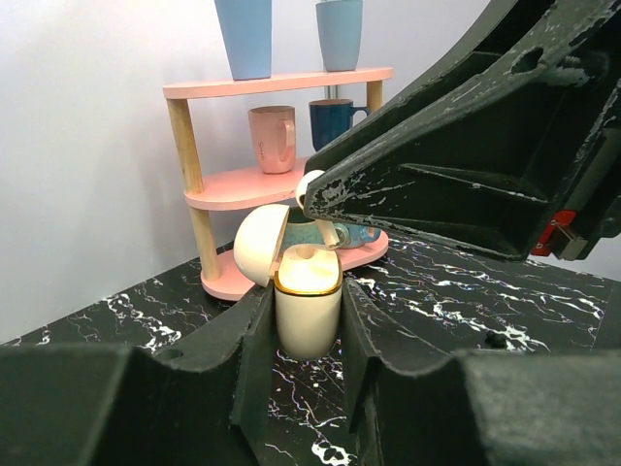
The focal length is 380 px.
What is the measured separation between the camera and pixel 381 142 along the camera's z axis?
125 millimetres

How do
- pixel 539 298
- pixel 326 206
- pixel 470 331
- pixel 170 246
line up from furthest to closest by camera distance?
pixel 170 246 > pixel 539 298 > pixel 470 331 > pixel 326 206

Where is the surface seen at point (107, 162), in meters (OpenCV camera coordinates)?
(-0.354, -0.128, 0.648)

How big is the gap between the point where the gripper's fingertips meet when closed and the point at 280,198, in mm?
470

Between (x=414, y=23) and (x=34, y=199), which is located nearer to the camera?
(x=34, y=199)

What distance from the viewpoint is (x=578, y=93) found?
0.107 m

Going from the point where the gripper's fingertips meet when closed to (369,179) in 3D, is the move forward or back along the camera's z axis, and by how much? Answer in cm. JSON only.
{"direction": "back", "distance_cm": 2.0}

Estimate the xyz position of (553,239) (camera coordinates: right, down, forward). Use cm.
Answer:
(8.5, 0.1, 13.1)

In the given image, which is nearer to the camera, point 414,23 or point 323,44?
point 323,44

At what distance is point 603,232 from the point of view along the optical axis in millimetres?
122

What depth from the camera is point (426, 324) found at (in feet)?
1.939

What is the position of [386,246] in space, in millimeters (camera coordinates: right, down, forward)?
(155, 20, 786)

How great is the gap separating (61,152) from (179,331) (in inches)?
13.37

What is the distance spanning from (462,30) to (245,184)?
20.67 inches

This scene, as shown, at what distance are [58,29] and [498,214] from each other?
2.201 feet

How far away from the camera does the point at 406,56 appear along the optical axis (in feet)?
2.718

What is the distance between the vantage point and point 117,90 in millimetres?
630

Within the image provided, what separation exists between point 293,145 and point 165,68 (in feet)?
0.899

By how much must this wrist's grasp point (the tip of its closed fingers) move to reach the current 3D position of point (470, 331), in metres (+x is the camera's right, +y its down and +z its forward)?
(0.242, 0.125, 0.422)

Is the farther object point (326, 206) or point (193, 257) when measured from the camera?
point (193, 257)

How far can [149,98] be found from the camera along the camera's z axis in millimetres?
673

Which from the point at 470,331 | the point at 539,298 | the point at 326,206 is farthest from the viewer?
the point at 539,298

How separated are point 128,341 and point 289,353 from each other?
565mm

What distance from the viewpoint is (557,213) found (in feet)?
0.414

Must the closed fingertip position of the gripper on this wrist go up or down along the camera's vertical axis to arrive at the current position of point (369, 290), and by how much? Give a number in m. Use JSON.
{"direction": "down", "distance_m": 0.078}

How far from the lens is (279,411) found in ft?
1.518

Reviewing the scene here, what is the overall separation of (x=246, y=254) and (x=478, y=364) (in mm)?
91
